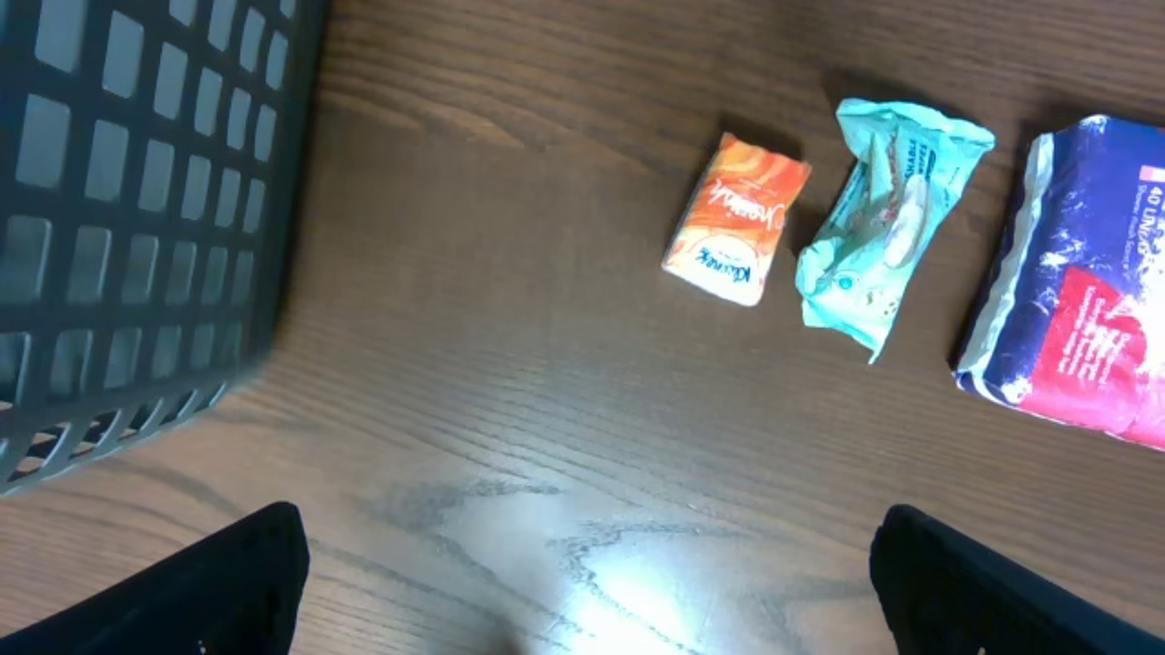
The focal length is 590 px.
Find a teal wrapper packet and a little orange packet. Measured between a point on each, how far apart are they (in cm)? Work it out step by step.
Teal wrapper packet: pixel (920, 151), depth ≈ 27.0 cm
Little orange packet: pixel (721, 251), depth ≈ 28.6 cm
Gap across the image ≈ 9.9 cm
Depth gap = 28.6 - 27.0 = 1.6 cm
Total distance = √(gap across the image² + depth gap²) = √(9.9² + 1.6²) = 10.0 cm
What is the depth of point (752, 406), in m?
0.319
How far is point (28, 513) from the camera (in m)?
0.364
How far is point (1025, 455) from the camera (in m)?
0.306
